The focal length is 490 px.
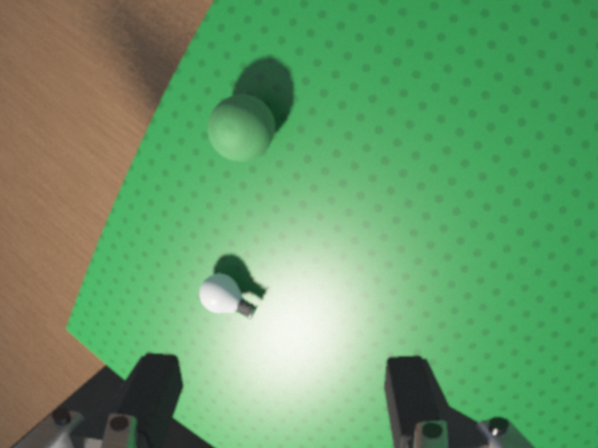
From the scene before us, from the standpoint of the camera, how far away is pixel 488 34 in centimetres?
35.0

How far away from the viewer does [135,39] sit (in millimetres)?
1417

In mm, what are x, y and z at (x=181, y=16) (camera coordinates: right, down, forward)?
(-361, -624, 1355)

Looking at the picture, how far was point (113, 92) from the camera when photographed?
149.3 centimetres

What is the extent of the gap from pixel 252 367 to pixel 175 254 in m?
0.144

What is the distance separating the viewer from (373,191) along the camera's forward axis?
41.5 centimetres

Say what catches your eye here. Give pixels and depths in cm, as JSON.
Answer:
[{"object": "bulb", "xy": [225, 296], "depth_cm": 44.9}, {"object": "ball", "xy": [241, 127], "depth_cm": 37.4}]

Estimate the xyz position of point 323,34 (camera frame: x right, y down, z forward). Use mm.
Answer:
(20, -159, 388)

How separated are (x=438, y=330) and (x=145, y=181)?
0.322 m

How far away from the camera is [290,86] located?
1.340 feet

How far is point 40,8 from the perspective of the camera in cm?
148.8

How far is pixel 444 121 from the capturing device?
0.381 m

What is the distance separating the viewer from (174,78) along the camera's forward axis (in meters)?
0.436

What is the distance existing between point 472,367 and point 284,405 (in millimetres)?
206
